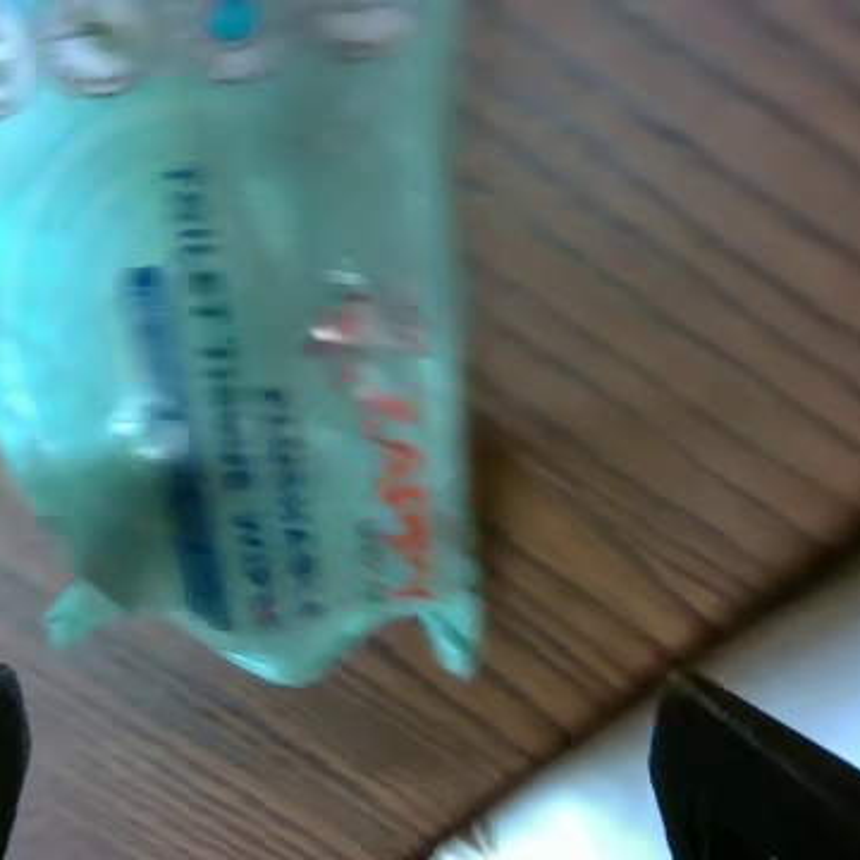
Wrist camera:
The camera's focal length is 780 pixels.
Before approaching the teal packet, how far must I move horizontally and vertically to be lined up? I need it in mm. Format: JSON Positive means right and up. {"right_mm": -22, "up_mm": 61}
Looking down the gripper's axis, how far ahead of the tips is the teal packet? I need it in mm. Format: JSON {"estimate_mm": 28}
